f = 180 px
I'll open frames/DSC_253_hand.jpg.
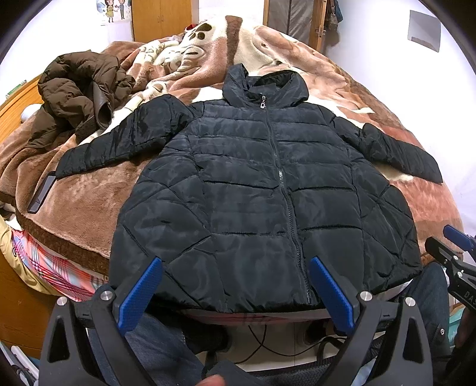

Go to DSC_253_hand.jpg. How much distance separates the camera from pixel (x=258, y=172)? The camera is 31.0 centimetres from pixel (x=258, y=172).
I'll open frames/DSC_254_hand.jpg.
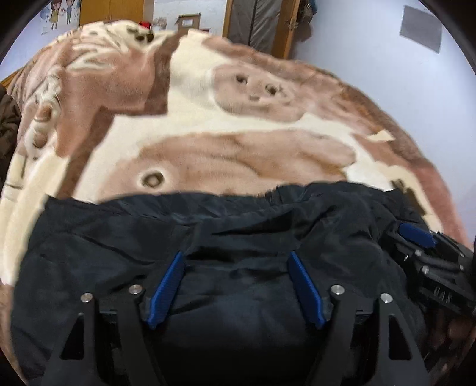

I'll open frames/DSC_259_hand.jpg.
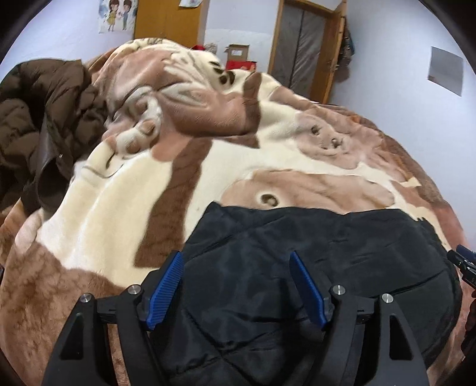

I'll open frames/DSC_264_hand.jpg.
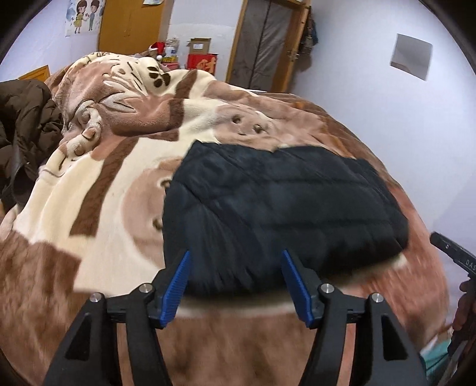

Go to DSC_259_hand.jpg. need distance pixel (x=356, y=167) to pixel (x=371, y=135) My estimate is 33.0 centimetres.
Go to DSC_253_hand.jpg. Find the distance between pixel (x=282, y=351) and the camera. Maybe 45.7 centimetres.
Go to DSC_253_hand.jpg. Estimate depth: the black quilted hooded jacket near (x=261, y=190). Depth: 28.2 centimetres.
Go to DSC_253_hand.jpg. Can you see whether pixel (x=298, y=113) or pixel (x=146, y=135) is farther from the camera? Probably pixel (x=298, y=113).
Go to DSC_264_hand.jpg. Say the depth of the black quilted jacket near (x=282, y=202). Depth: 22.4 centimetres.
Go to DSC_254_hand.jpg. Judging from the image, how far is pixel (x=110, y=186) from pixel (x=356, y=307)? Around 27.8 centimetres, point to point.
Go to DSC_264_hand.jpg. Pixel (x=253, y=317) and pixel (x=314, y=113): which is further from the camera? That would be pixel (x=314, y=113).
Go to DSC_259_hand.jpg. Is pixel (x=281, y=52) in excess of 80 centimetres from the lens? Yes.
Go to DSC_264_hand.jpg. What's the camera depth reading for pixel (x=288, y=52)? It's 154.5 centimetres away.
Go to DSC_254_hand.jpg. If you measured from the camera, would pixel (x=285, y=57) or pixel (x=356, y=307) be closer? Pixel (x=356, y=307), it seems.
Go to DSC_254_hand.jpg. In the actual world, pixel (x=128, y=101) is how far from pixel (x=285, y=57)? Somewhere around 198.8 centimetres.
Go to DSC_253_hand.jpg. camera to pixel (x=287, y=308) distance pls Roughly 17.2 centimetres.
